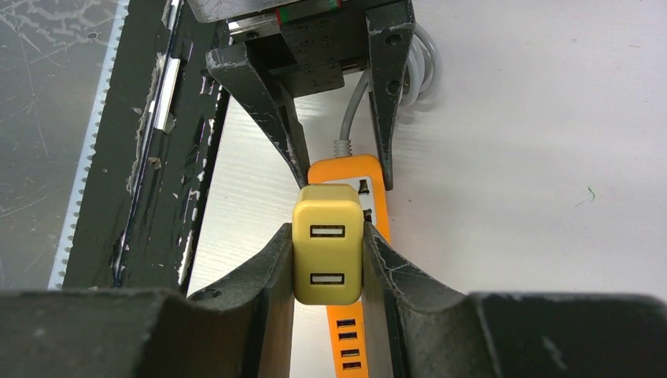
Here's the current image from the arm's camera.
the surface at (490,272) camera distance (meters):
0.260
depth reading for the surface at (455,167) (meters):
0.274
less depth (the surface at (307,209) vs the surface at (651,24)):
surface at (307,209)
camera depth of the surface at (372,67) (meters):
0.168
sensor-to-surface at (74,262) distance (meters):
0.305
